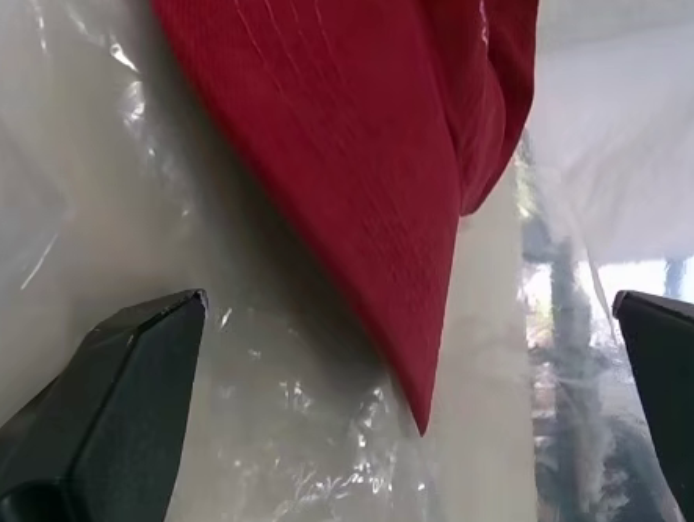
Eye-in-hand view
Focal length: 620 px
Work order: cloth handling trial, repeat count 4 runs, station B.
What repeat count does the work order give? 4 runs
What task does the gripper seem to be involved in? Handling a piece of fabric
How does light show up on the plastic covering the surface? It makes bright, glossy highlights along the wrinkles of the plastic.
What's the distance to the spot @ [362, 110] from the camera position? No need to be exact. ~12 centimetres
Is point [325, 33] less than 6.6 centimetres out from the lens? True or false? false
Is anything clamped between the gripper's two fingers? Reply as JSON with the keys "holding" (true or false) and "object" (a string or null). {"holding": false, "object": null}
